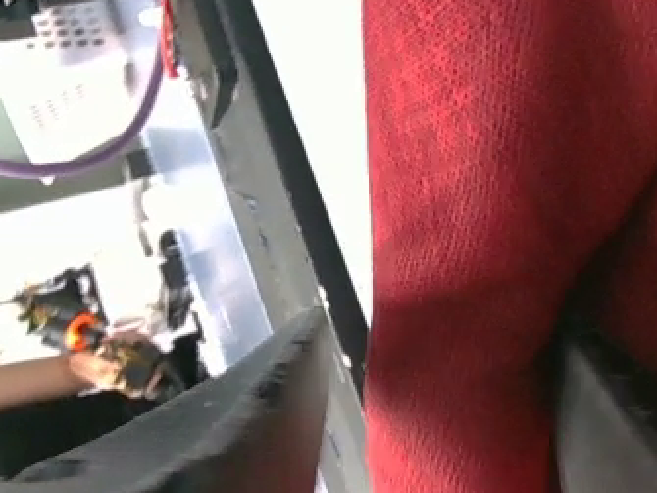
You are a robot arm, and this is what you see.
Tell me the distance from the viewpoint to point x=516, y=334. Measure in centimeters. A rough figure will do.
12 cm
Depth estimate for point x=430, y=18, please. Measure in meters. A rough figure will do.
0.10 m
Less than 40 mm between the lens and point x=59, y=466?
no
